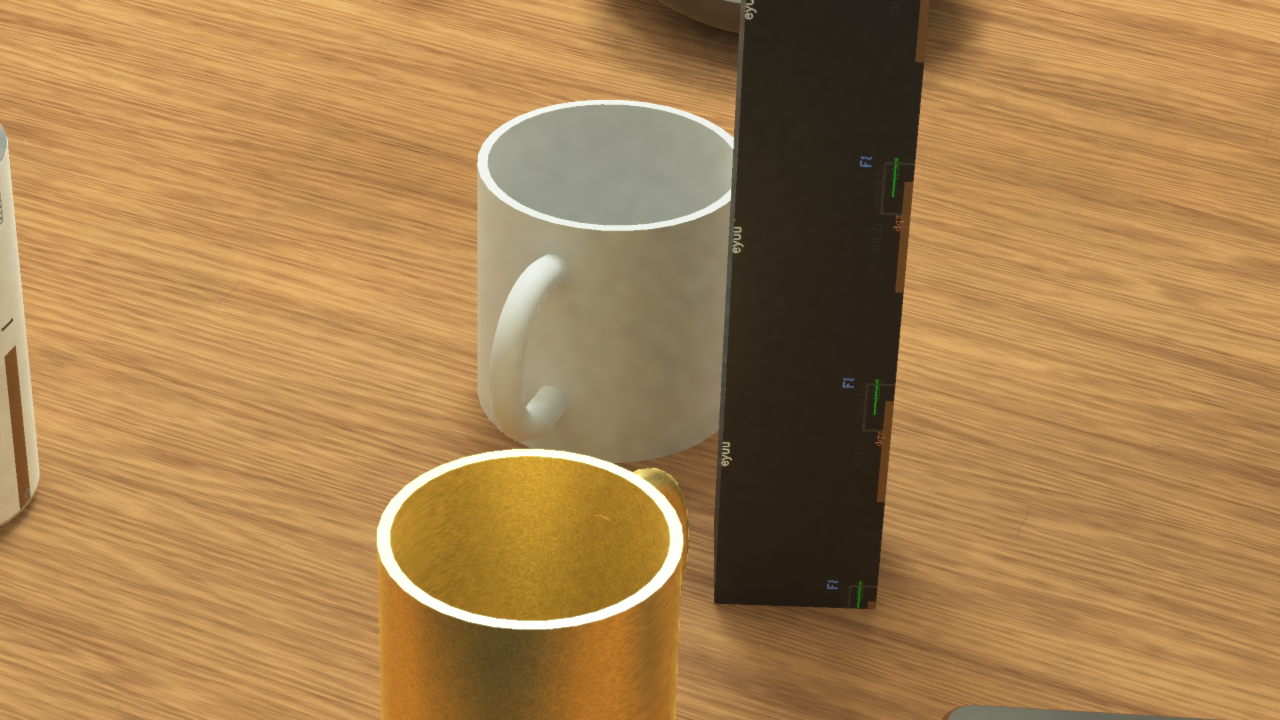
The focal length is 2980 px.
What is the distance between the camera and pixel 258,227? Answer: about 1033 mm
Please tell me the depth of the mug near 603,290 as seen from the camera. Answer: about 884 mm
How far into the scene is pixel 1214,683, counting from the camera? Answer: about 834 mm
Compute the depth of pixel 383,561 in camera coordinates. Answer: about 711 mm
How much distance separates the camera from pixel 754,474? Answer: about 833 mm
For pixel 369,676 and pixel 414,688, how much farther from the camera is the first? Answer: about 112 mm
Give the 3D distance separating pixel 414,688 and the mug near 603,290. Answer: about 201 mm
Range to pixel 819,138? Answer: about 775 mm
